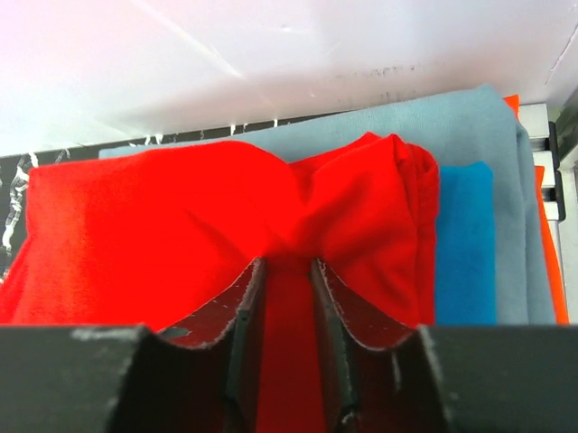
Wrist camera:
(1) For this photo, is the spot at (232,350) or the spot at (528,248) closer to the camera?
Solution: The spot at (232,350) is closest.
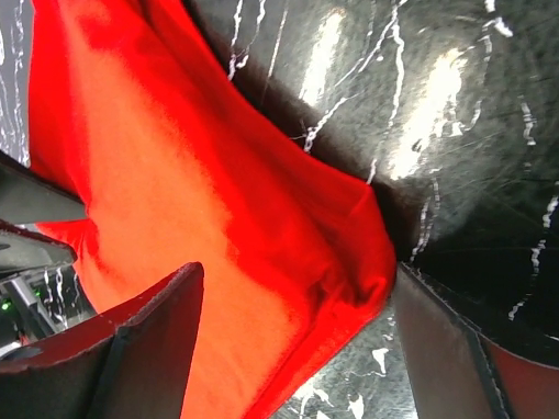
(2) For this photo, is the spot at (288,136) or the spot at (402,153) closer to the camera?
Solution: The spot at (402,153) is closest.
